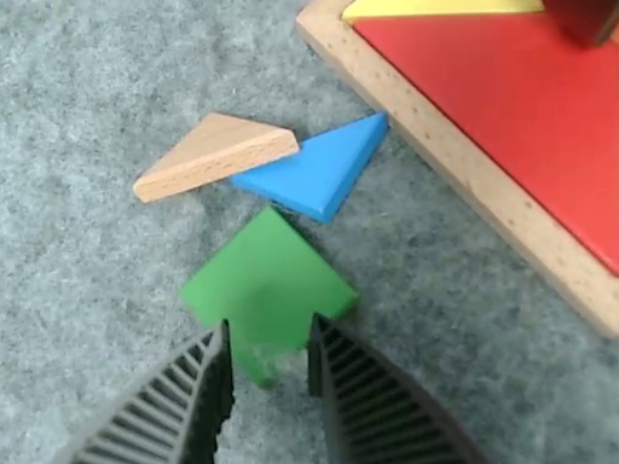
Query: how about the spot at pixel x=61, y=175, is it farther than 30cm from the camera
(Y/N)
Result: N.
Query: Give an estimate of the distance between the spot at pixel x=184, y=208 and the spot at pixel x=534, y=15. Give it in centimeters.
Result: About 10.1cm.
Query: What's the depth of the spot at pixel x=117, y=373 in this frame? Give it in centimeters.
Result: About 14.5cm.
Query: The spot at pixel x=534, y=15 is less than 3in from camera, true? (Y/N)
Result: N.
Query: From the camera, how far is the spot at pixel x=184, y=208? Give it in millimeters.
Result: About 151mm.
